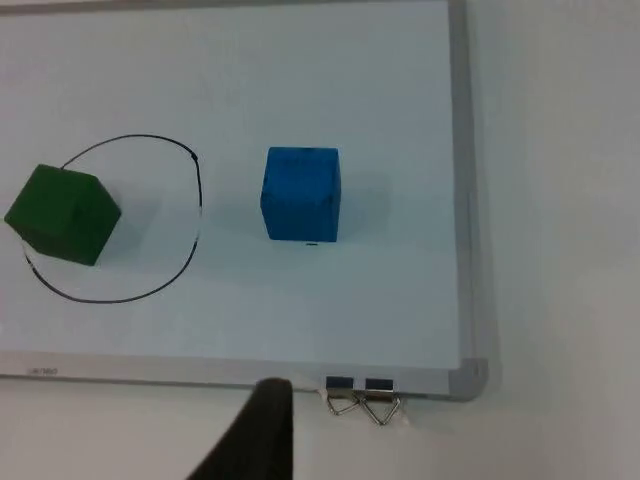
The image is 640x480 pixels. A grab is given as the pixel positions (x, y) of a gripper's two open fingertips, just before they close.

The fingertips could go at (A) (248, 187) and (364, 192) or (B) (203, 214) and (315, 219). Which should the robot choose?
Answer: A

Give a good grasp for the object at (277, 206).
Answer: [[256, 196], [353, 202]]

